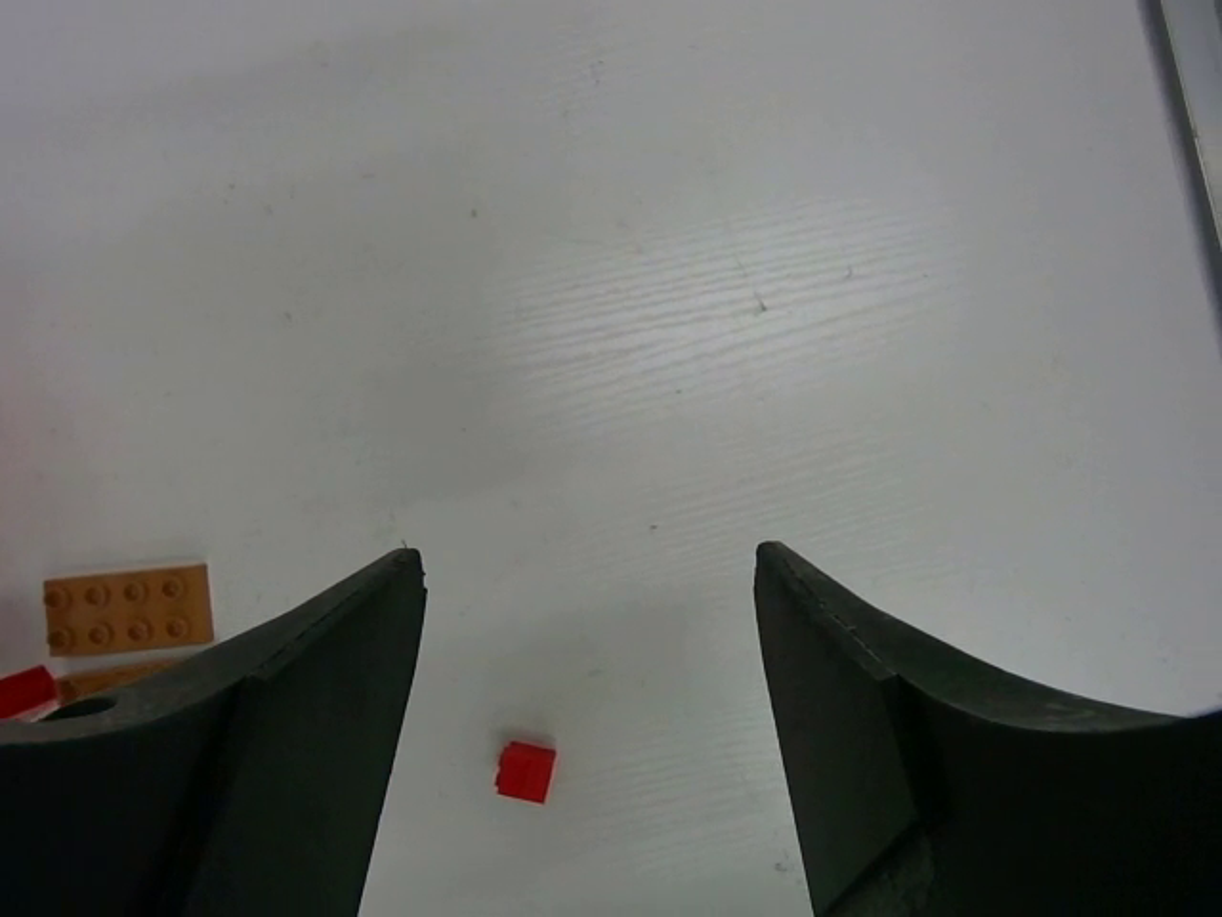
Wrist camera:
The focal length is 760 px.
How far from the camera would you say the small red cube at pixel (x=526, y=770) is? It's about 29.5 cm away.
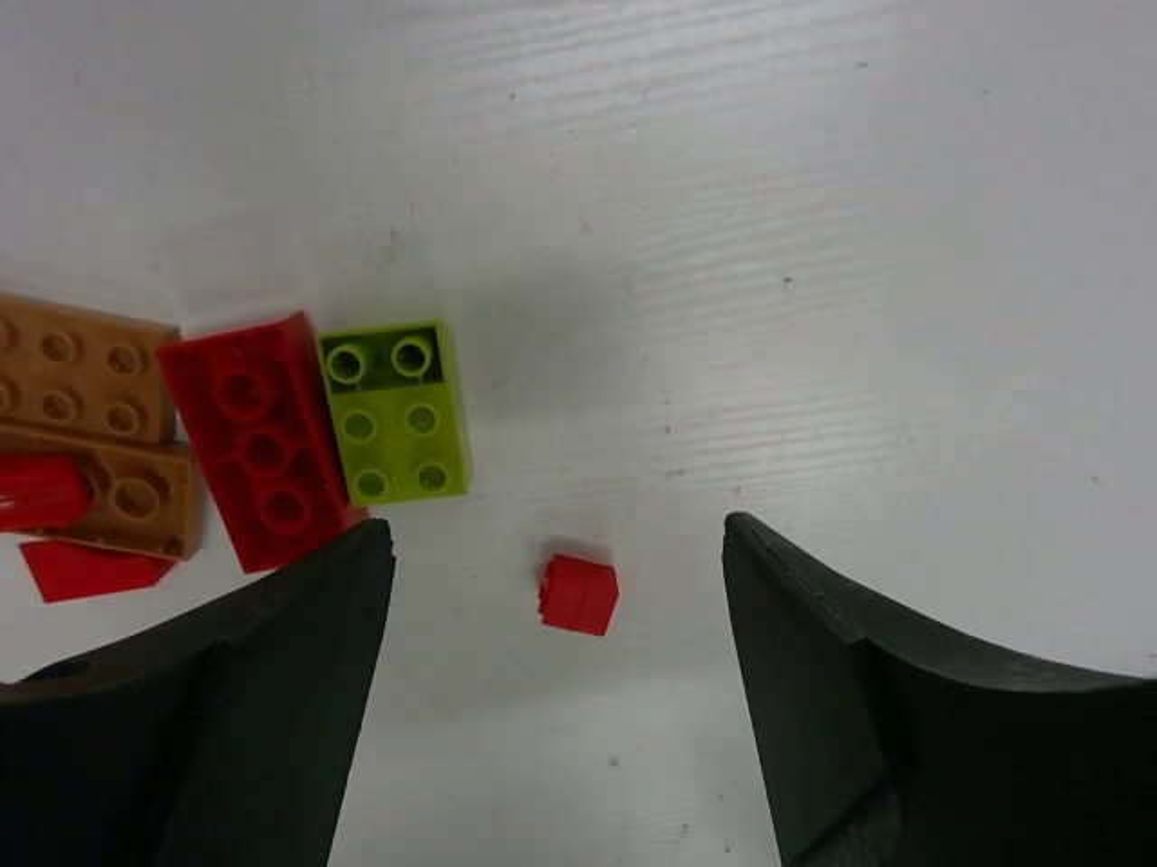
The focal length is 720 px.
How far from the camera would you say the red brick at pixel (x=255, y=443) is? It's about 18.2 cm away.
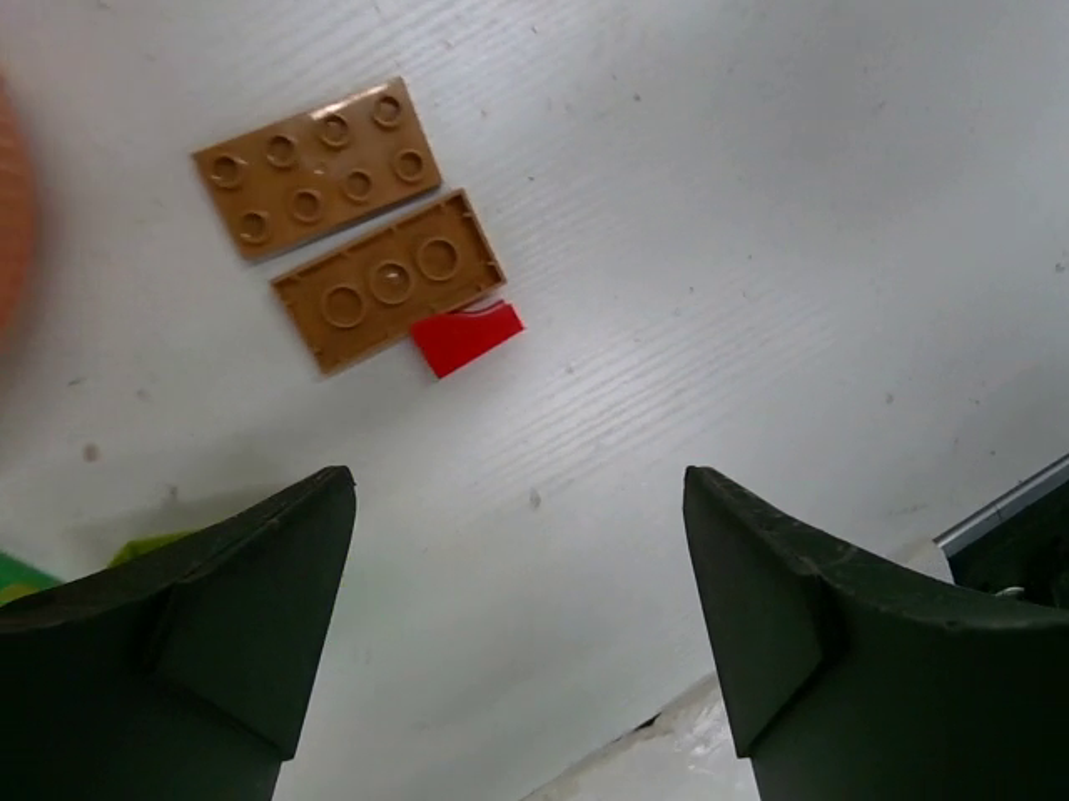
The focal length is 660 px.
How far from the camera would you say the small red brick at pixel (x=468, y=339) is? It's about 20.4 cm away.
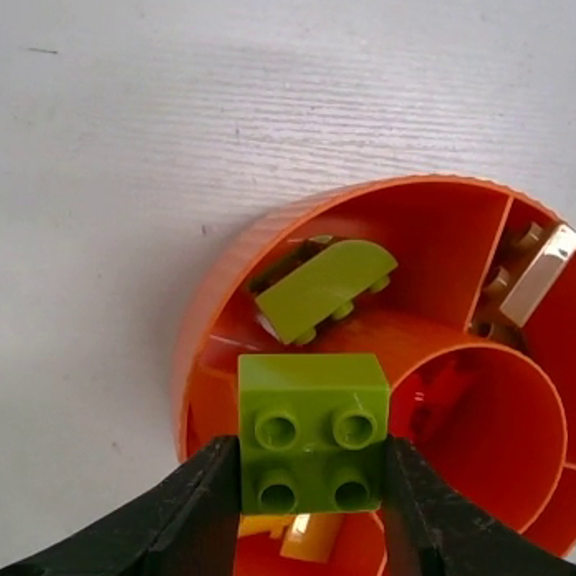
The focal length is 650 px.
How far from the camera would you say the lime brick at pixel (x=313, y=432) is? It's about 13.8 cm away.
